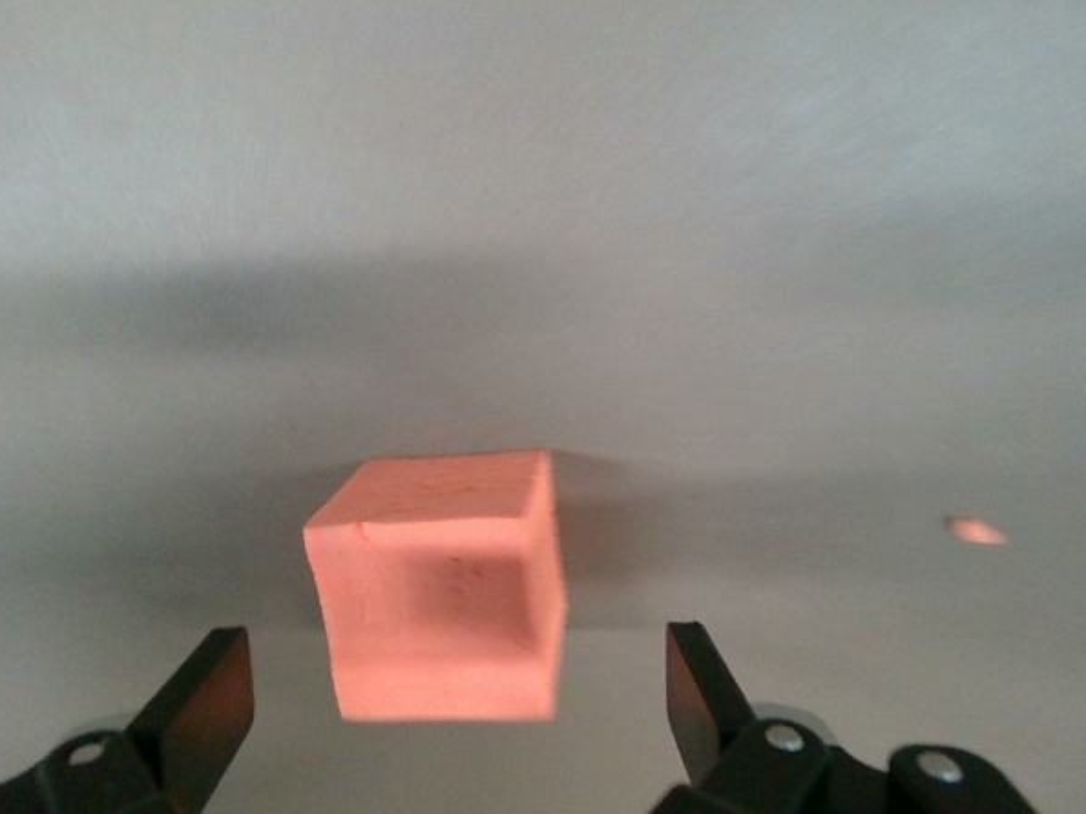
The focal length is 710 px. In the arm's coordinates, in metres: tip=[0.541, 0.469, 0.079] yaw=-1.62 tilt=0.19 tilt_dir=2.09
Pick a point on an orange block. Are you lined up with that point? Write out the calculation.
Orange block: pixel (438, 584)
Where the gripper would land: (470, 608)
Error right in the picture ≈ -0.008 m
Error up in the picture ≈ 0.006 m
Picture right, in the arm's axes = (cos(yaw), sin(yaw)) = (cos(-1.62), sin(-1.62)) = (-0.049, -0.999)
Picture up, in the arm's axes = (-sin(yaw), cos(yaw)) = (0.999, -0.049)
Move = error right × picture right + error up × picture up = -0.008 × (-0.049, -0.999) + 0.006 × (0.999, -0.049) = (0.006, 0.008) m
Target = tip + move = (0.541, 0.469) + (0.006, 0.008) = (0.547, 0.477) m
Length of the move = √(0.006² + 0.008²) = 0.010 m
Lined up (within 0.02 m)? 0.010 < 0.02, so yes
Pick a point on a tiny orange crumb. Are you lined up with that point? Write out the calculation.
Tiny orange crumb: pixel (977, 532)
Where the gripper would land: (470, 608)
Error right in the picture ≈ 0.149 m
Error up in the picture ≈ -0.003 m
Picture right, in the arm's axes = (cos(yaw), sin(yaw)) = (cos(-1.62), sin(-1.62)) = (-0.049, -0.999)
Picture up, in the arm's axes = (-sin(yaw), cos(yaw)) = (0.999, -0.049)
Move = error right × picture right + error up × picture up = 0.149 × (-0.049, -0.999) + (-0.003) × (0.999, -0.049) = (-0.010, -0.149) m
Target = tip + move = (0.541, 0.469) + (-0.010, -0.149) = (0.531, 0.320) m
Length of the move = √((-0.010)² + (-0.149)²) = 0.149 m
Lined up (within 0.02 m)? 0.149 ≥ 0.02, so no
